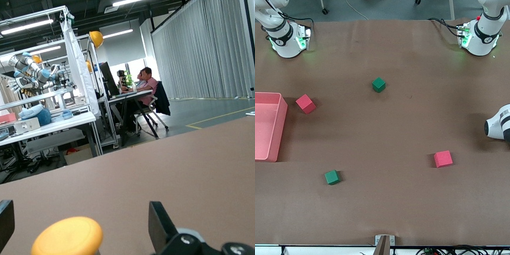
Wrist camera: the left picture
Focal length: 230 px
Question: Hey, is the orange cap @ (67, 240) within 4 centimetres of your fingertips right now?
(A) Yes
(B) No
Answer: (B) No

